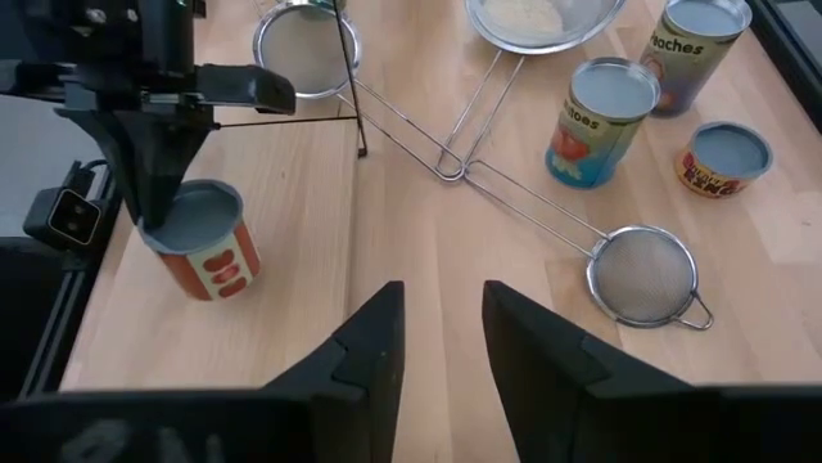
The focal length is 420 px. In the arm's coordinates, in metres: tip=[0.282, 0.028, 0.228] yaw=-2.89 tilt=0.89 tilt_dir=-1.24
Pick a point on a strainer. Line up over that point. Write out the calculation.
Strainer: at (640, 272)
Where the gripper would land: (457, 414)
Gap right in the picture ~ 0.149 m
Gap up in the picture ~ 0.098 m
Picture right, in the arm's axes = (cos(yaw), sin(yaw)) = (cos(-2.89), sin(-2.89)) = (-0.969, -0.249)
Picture up, in the arm's axes = (-sin(yaw), cos(yaw)) = (0.249, -0.969)
Move = gap right * picture right + gap up * picture up = 0.149 * (-0.969, -0.249) + 0.098 * (0.249, -0.969) = (-0.120, -0.132) m
New position = tip + move = (0.282, 0.028) + (-0.120, -0.132) = (0.162, -0.104) m
Distance to move = sqrt((-0.120)**2 + (-0.132)**2) = 0.178 m
Already lined up (within 0.02 m)? 0.178 >= 0.02, so no
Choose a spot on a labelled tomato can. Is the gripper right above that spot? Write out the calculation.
Labelled tomato can: at (201, 242)
Where the gripper would land: (457, 414)
Gap right in the picture ~ -0.163 m
Gap up in the picture ~ 0.093 m
Picture right, in the arm's axes = (cos(yaw), sin(yaw)) = (cos(-2.89), sin(-2.89)) = (-0.969, -0.249)
Picture up, in the arm's axes = (-sin(yaw), cos(yaw)) = (0.249, -0.969)
Move = gap right * picture right + gap up * picture up = -0.163 * (-0.969, -0.249) + 0.093 * (0.249, -0.969) = (0.181, -0.050) m
New position = tip + move = (0.282, 0.028) + (0.181, -0.050) = (0.463, -0.022) m
Distance to move = sqrt(0.181**2 + (-0.050)**2) = 0.188 m
Lined up (within 0.02 m)? 0.188 >= 0.02, so no
